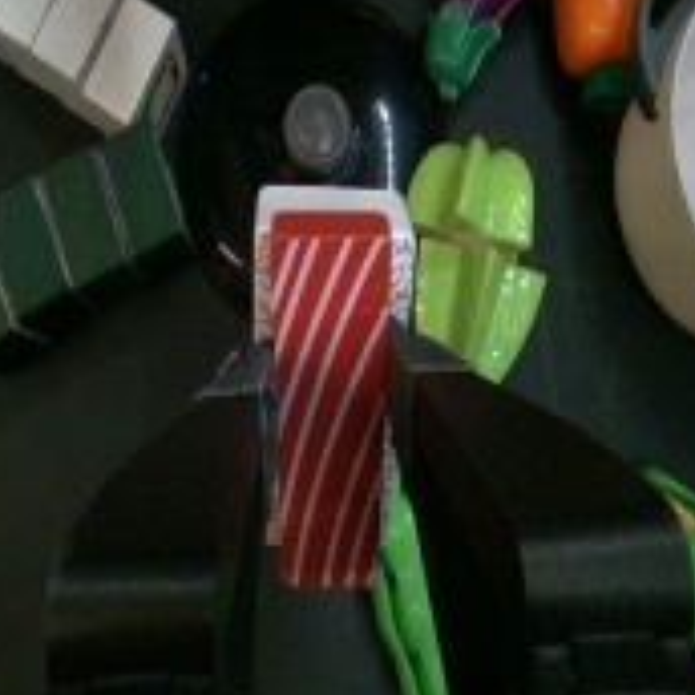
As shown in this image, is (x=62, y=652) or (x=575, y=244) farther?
(x=575, y=244)

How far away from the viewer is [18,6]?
0.221 metres

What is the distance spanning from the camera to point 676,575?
77 millimetres

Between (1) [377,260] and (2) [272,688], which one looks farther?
(2) [272,688]

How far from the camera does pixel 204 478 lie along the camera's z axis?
8.8 cm

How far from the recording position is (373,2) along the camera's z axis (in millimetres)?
278

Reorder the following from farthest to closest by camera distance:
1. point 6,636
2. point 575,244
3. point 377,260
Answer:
point 575,244 > point 6,636 > point 377,260

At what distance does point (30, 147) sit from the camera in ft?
0.827

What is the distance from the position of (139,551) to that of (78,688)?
13 millimetres

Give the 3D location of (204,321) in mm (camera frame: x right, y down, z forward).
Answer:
(-58, -8, 253)

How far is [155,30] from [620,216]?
0.193 metres

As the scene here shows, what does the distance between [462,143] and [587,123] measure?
58mm

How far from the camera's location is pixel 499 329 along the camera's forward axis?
0.756 feet

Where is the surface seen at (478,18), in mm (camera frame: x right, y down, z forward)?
(53, -100, 253)

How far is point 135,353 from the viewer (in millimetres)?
248

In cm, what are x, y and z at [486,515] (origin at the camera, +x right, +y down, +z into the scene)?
(1.8, 1.7, 8.7)

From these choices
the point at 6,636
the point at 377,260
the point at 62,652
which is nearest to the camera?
the point at 62,652

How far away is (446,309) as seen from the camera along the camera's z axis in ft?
0.760

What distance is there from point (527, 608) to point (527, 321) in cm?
16.7

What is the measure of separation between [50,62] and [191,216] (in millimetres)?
67

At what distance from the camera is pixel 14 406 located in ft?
0.785

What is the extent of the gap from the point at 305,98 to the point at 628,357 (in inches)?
6.15

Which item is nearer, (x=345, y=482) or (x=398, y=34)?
(x=345, y=482)
